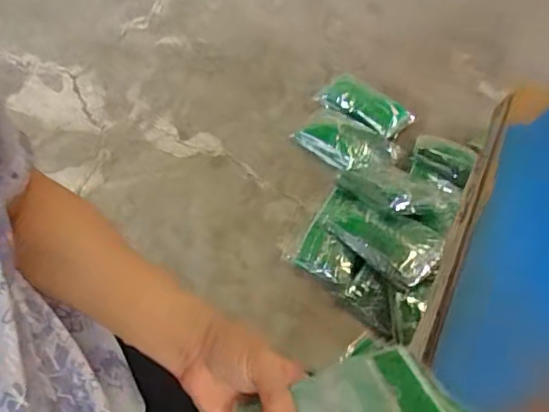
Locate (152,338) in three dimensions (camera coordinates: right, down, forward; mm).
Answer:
(-99, 108, 413)

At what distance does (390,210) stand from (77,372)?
2.813 feet

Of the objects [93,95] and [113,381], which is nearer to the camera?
[113,381]

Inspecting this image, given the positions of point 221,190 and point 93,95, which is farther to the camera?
point 93,95

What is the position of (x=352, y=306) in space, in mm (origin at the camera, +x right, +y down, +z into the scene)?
(180, 232, 1171)

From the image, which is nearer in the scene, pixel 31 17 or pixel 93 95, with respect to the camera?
pixel 93 95

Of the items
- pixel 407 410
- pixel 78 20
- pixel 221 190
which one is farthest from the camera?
pixel 78 20

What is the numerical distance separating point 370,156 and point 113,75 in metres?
1.065

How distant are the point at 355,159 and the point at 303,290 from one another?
38.7 cm

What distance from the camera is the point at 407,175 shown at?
1.305 meters

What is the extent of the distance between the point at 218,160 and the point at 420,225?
0.609 metres

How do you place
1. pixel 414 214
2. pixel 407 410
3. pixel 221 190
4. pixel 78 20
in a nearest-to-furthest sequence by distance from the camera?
1. pixel 407 410
2. pixel 414 214
3. pixel 221 190
4. pixel 78 20

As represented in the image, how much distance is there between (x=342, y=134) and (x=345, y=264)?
40.5 centimetres

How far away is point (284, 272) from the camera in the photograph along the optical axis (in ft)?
4.270

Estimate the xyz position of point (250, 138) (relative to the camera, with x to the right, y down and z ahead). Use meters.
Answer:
(-0.070, -0.200, 1.497)

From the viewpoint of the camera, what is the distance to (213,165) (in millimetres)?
1459

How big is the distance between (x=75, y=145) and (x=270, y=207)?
0.607m

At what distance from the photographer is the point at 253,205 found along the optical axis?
1393mm

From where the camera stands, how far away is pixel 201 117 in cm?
156.5

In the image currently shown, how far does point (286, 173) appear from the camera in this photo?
143.9 centimetres

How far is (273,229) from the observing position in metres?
1.346

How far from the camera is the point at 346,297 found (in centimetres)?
117.6

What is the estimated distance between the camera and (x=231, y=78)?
163.4cm
